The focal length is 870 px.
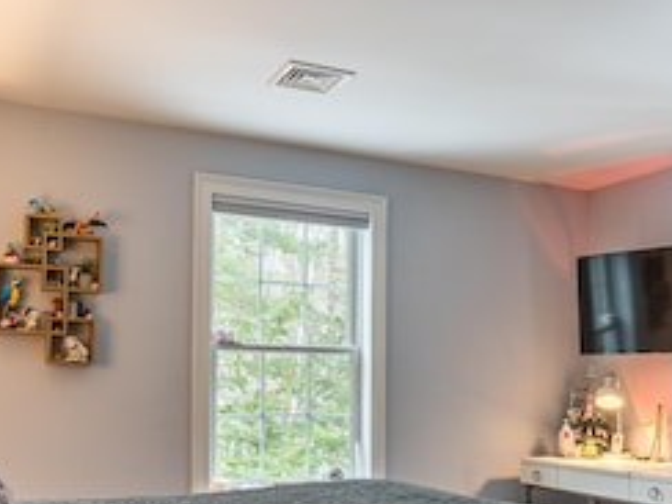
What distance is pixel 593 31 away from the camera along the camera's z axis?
3106 mm

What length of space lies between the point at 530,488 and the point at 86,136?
3.01 metres

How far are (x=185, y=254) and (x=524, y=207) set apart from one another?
2.05m

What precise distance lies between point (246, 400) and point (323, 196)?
1.10 meters

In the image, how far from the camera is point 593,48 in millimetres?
3242

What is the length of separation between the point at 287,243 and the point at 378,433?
3.57ft

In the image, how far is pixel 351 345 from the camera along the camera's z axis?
460 cm

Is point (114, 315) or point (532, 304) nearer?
point (114, 315)

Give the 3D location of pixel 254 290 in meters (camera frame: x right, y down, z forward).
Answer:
(-0.40, 0.20, 4.41)

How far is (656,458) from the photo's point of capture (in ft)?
15.0

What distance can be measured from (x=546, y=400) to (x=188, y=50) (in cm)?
292

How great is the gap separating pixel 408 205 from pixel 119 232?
1557 mm

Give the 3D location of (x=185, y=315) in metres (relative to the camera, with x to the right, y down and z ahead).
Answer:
(-0.70, 0.31, 4.15)

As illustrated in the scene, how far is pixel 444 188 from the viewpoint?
491 centimetres

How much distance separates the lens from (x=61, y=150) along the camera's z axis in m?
4.03

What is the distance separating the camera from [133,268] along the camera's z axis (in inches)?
160

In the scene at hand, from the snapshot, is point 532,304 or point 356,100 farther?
point 532,304

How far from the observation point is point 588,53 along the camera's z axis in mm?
3292

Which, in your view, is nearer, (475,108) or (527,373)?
(475,108)

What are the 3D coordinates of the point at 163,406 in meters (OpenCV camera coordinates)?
(-0.79, 0.72, 4.04)

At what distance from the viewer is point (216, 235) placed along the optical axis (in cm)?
433
